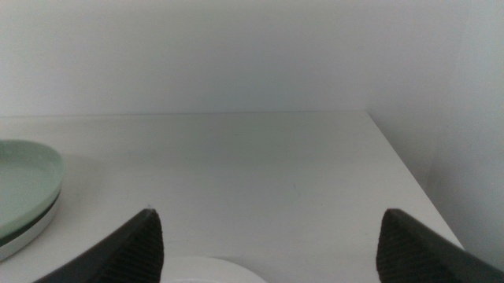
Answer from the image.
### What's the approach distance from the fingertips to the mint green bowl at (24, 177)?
Roughly 12.0 in.

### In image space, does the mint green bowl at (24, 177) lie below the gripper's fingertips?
No.

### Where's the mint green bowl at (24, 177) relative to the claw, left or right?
Left.

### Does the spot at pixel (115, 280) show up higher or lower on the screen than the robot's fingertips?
Lower.

